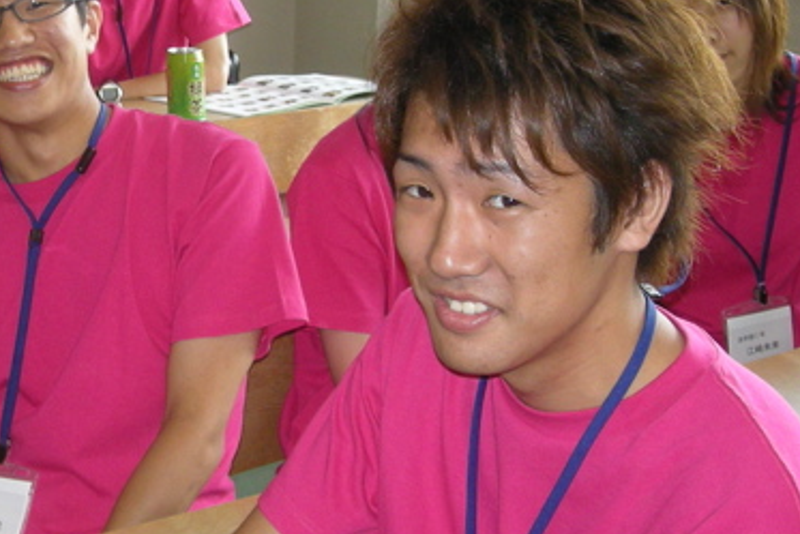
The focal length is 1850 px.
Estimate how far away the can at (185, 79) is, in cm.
328.0
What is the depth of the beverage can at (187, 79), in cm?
328.0
